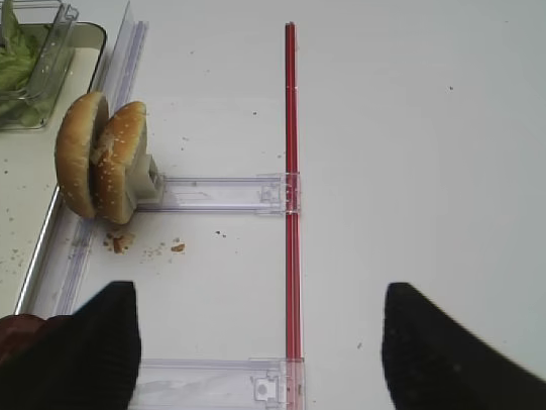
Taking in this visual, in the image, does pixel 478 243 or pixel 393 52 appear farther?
pixel 393 52

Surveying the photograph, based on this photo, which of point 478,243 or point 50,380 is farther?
point 478,243

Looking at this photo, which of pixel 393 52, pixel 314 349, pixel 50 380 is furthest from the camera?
pixel 393 52

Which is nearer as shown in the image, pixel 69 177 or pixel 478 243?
pixel 69 177

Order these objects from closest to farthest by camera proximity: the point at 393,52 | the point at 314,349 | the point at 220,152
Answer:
the point at 314,349
the point at 220,152
the point at 393,52

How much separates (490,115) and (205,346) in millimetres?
326

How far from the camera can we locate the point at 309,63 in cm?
50.2

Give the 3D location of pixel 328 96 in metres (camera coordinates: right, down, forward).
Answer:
(0.054, -0.105, 0.475)

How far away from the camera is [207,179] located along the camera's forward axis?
1.380 feet

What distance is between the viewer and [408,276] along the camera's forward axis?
36.9 cm

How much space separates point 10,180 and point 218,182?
0.584 ft

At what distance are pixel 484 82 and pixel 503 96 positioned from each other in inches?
0.91

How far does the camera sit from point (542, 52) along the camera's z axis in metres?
0.505

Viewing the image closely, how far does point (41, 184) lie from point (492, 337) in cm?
36.9

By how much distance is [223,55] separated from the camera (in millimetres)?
511

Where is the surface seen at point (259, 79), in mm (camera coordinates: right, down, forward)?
(-13, -126, 490)

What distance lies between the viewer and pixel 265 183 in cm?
41.8

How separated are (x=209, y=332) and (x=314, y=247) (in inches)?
3.99

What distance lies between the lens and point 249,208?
404 mm

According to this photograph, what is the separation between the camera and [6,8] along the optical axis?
0.477 meters

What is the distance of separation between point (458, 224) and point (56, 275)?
0.312m

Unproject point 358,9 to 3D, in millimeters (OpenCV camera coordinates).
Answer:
(97, -220, 551)

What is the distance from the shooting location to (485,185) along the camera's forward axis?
414 millimetres
